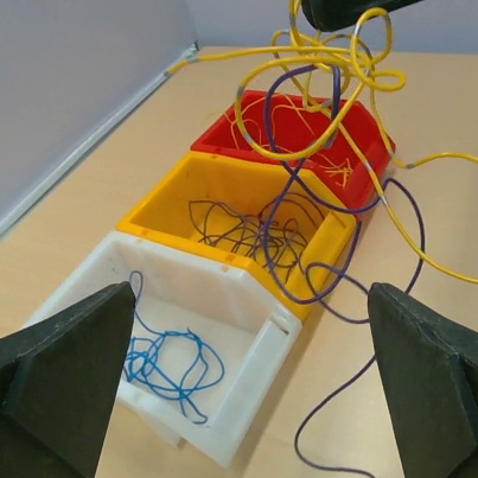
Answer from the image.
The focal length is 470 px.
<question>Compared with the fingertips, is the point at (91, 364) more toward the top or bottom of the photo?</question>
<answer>bottom</answer>
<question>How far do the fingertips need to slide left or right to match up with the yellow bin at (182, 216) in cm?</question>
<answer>8.1 left</answer>
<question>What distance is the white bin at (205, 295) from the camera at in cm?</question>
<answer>39.1</answer>
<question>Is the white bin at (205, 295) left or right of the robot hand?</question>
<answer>left</answer>
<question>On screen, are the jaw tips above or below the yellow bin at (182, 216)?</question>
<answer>below</answer>
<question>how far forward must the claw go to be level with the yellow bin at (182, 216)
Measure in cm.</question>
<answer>23.7</answer>
